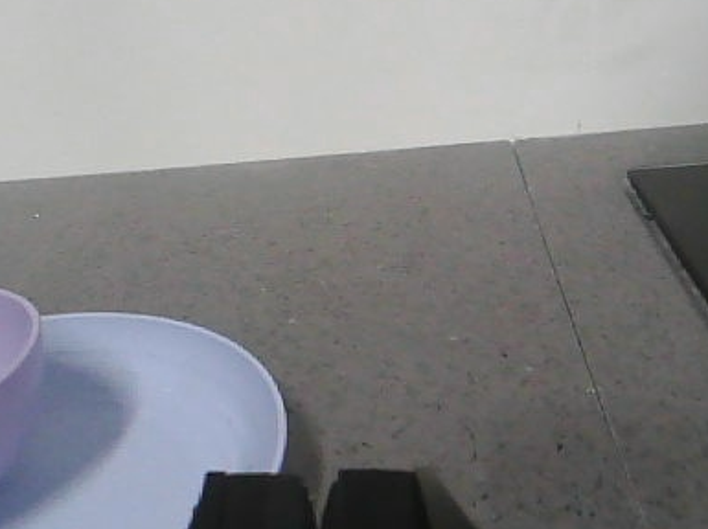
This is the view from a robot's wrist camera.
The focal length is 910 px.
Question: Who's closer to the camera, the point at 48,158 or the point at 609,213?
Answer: The point at 609,213.

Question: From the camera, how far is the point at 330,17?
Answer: 0.642 metres.

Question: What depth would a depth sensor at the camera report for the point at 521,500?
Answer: 0.301 metres.

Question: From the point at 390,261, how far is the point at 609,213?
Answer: 0.131 metres.

